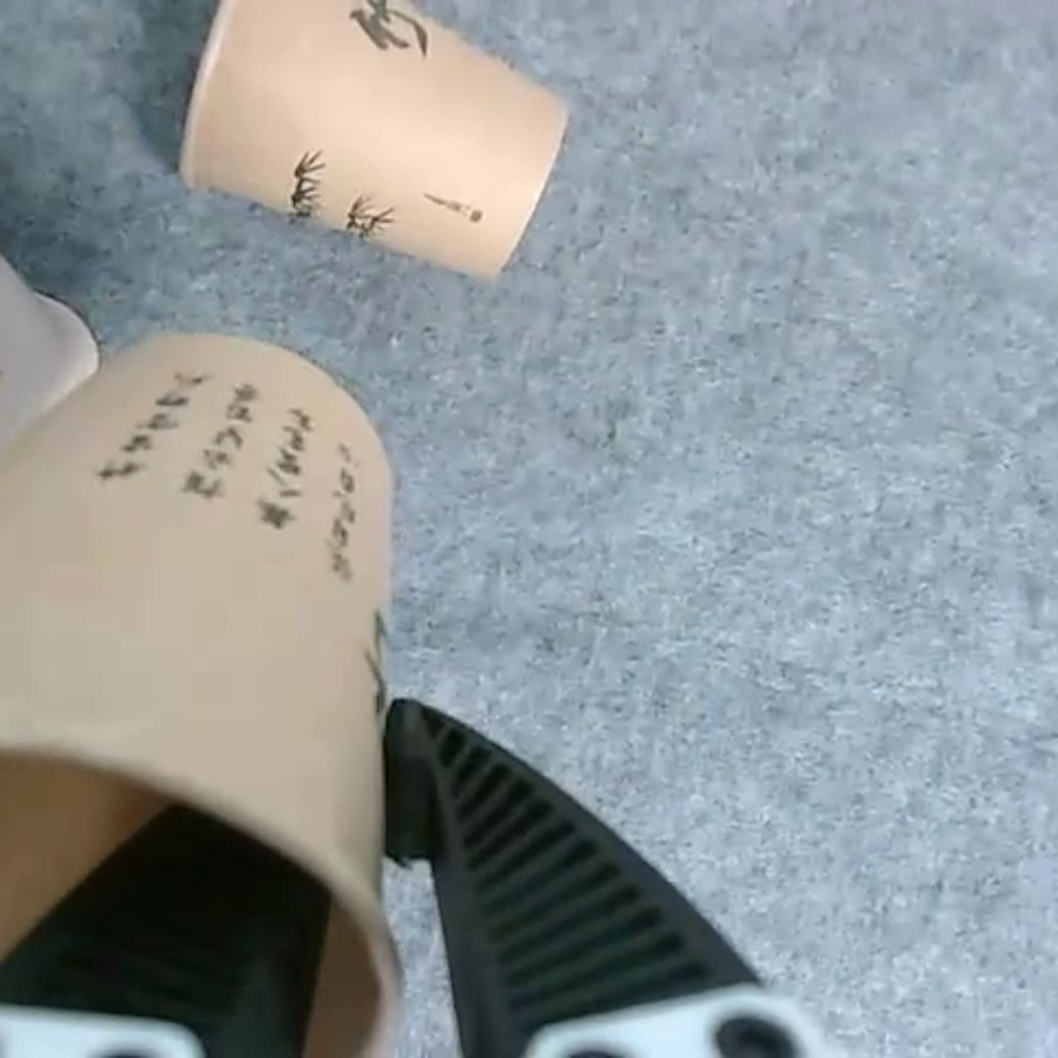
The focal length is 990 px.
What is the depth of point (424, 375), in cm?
29.9
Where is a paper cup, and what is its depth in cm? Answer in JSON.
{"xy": [353, 115], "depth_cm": 23.6}
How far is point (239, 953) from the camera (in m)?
0.086
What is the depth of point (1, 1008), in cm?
7.4
